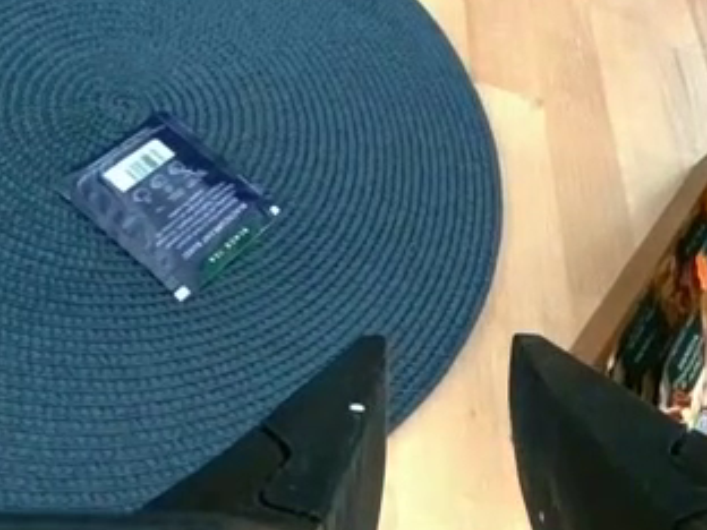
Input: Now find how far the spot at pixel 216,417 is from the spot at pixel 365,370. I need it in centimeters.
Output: Looks like 21.7 centimeters.
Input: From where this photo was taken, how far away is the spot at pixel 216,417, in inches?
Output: About 11.6 inches.
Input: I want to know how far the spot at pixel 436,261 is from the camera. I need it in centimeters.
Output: Roughly 36.1 centimeters.
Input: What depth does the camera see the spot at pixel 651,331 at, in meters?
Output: I'd estimate 0.289 meters.
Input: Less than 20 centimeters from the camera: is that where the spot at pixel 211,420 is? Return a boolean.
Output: false
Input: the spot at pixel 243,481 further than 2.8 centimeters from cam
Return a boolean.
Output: true
